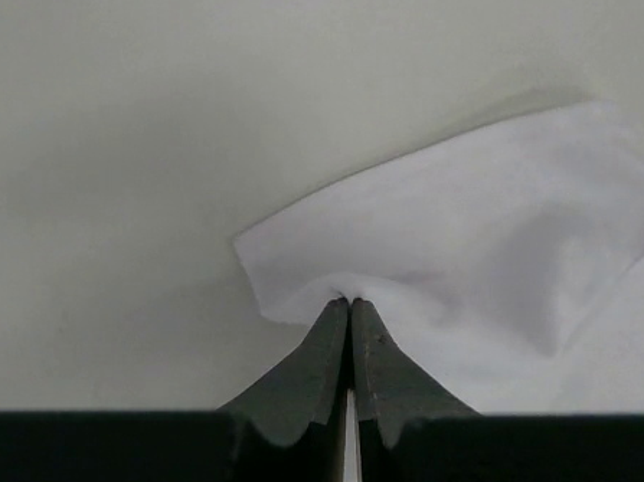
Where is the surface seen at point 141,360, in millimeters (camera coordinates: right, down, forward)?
(-69, 46, 221)

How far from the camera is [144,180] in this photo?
22.2 centimetres

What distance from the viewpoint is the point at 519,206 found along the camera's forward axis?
226mm

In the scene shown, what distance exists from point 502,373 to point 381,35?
145mm

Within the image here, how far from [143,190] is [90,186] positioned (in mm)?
20

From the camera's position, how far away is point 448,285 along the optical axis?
227 millimetres

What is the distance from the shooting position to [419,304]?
0.226 metres

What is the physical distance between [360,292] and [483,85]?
9.7 centimetres

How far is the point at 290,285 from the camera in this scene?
0.223 m

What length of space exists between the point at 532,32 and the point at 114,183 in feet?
0.580

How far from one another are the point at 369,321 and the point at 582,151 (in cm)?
15.0

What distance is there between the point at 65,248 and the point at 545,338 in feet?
0.630

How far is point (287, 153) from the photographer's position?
22.4 centimetres

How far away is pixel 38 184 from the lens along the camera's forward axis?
0.724 ft

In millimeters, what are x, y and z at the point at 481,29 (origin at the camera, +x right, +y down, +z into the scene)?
(65, -86, 225)

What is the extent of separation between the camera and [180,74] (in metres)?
0.223

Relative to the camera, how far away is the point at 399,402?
0.080 meters

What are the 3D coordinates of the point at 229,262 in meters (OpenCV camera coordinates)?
(-0.035, 0.008, 0.222)
